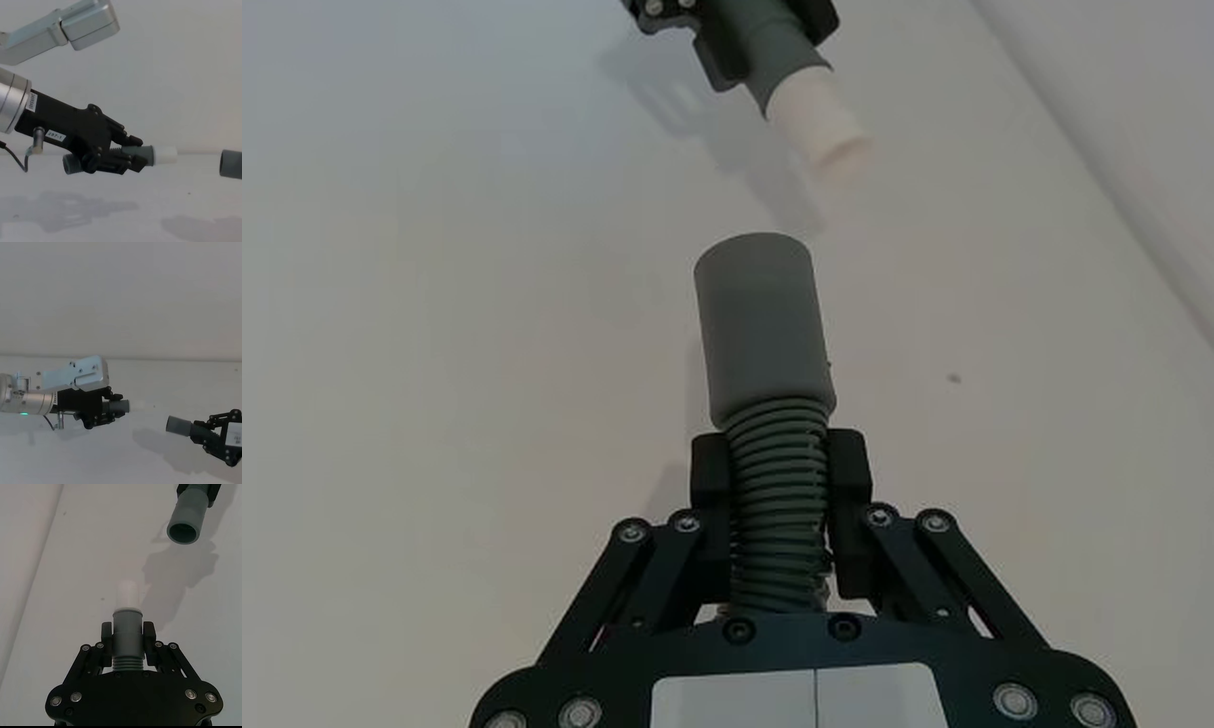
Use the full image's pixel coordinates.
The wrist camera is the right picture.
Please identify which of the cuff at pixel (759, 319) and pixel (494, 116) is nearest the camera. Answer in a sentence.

Of pixel (494, 116) and the cuff at pixel (759, 319), the one nearer the lens is the cuff at pixel (759, 319).

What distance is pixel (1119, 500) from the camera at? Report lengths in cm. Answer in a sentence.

The z-distance from the camera to pixel (1119, 500) is 28.4 cm.

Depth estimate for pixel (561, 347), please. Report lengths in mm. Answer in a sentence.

The camera is separated from pixel (561, 347) by 279 mm.

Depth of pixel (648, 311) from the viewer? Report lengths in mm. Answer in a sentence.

The depth of pixel (648, 311) is 290 mm.

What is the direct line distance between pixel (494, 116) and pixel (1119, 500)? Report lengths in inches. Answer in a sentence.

In the real scene, pixel (494, 116) and pixel (1119, 500) are separated by 11.9 in, point to point.

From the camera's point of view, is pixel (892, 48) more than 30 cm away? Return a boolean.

true

